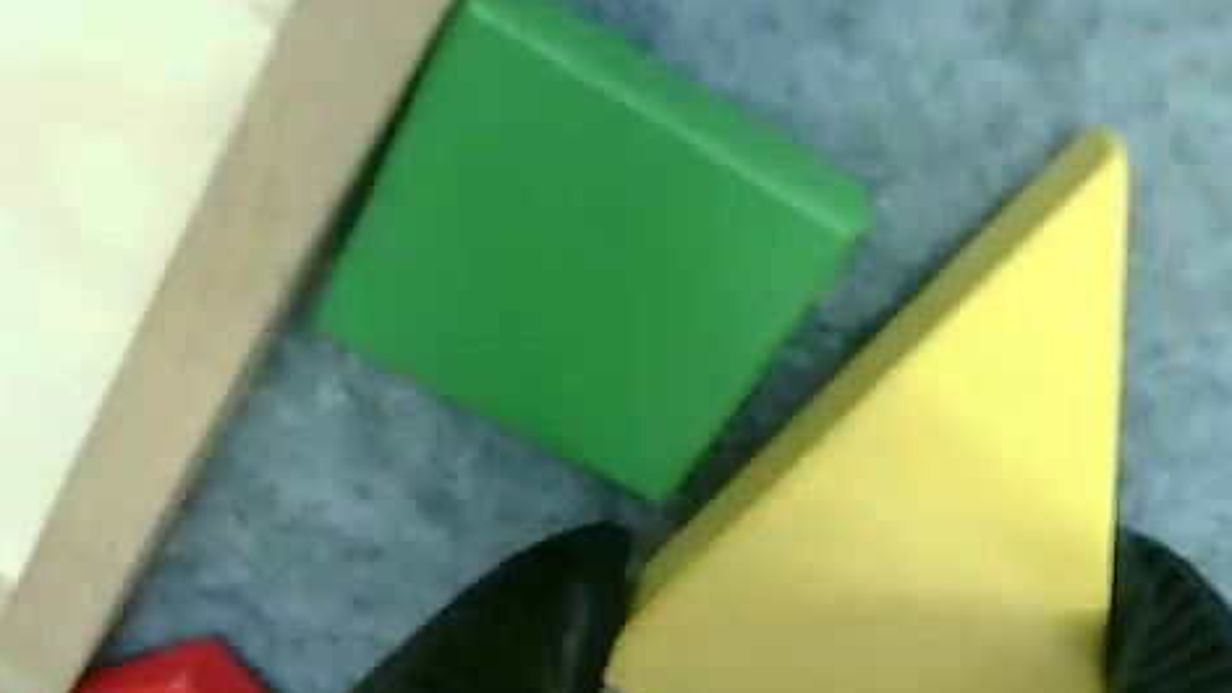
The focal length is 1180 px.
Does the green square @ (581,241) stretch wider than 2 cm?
Yes

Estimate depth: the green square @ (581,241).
About 9.3 cm

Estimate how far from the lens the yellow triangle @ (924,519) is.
About 9.9 cm

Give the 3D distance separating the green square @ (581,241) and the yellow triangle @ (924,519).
About 3.7 cm

